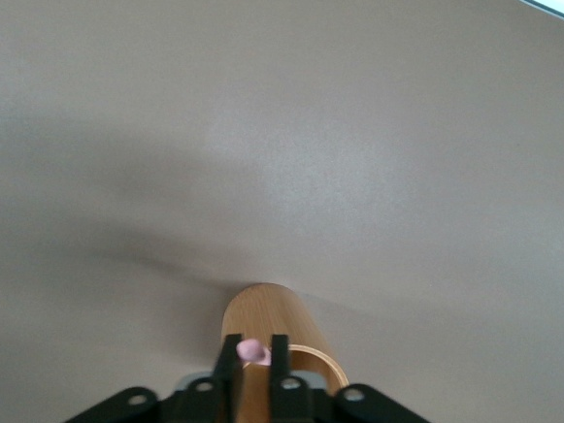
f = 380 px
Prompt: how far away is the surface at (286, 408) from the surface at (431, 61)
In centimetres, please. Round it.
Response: It comes to 32 centimetres.

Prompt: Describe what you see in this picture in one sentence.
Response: A black gripper with a small pink piece between its fingers is at a hollow, wood-coloured cylinder lying on a plain, light grey surface.

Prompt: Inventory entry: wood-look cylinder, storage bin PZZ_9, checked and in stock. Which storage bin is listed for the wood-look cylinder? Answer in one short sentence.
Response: It is listed in storage bin PZZ_9.

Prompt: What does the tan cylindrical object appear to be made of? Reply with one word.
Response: Wood

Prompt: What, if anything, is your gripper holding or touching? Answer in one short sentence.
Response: It seems to be at the open end of a tan, wood-look cylinder, with a small pink piece between its fingers.

